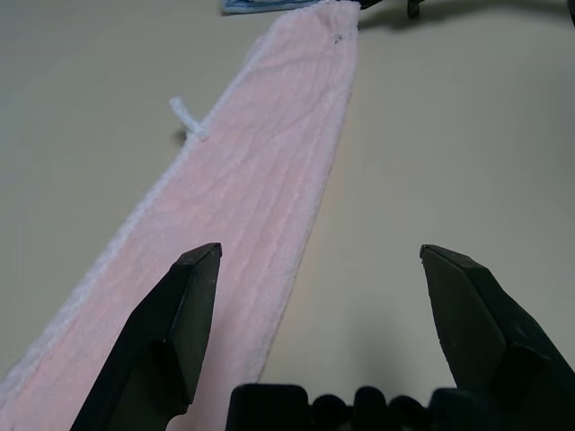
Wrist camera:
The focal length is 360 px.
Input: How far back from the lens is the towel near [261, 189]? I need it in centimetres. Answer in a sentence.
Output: The towel near [261, 189] sits 24.0cm from the camera.
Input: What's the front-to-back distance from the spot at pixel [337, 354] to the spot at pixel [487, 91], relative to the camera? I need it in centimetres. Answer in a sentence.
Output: Depth-wise, the spot at pixel [487, 91] exceeds the spot at pixel [337, 354] by 12.7cm.
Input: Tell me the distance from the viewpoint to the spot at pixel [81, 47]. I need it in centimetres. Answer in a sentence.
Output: The spot at pixel [81, 47] sits 46.8cm from the camera.
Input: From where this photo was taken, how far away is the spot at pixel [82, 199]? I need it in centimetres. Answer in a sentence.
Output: Measured from the camera, the spot at pixel [82, 199] is 27.0cm away.
